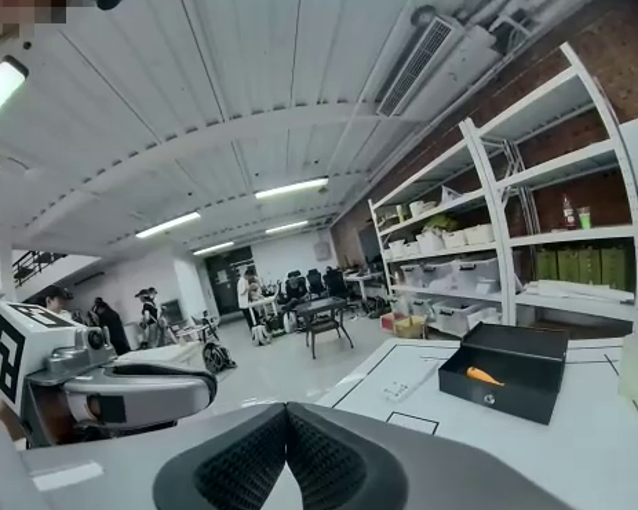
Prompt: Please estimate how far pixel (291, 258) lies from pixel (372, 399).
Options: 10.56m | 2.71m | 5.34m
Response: 5.34m

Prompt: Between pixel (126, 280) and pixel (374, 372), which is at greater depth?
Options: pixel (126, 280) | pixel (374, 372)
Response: pixel (126, 280)

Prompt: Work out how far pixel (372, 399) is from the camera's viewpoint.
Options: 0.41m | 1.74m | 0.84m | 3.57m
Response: 0.41m

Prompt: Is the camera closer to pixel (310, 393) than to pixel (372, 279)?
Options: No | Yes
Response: Yes

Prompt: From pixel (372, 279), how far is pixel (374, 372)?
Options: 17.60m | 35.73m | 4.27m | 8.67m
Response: 4.27m

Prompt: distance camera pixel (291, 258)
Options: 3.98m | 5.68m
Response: 5.68m

